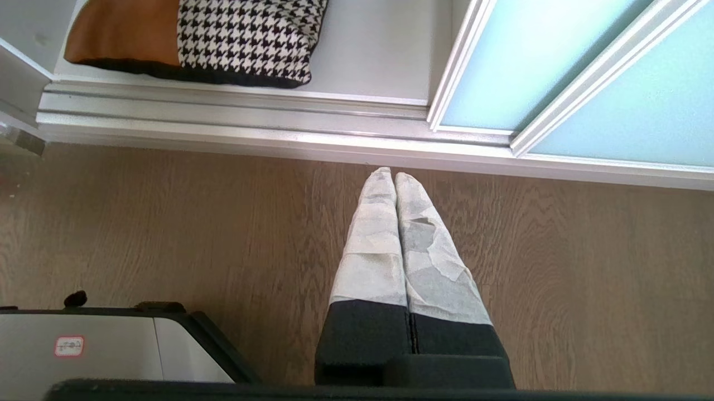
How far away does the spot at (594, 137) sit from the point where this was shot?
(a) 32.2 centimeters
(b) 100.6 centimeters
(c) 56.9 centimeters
(c) 56.9 centimeters
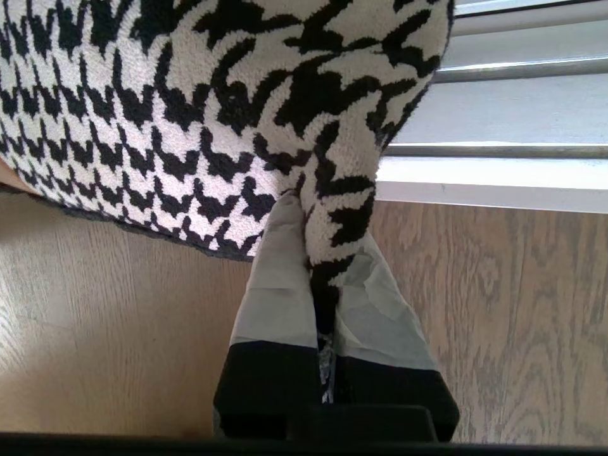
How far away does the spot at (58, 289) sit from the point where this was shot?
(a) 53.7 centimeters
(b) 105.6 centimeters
(a) 53.7 centimeters
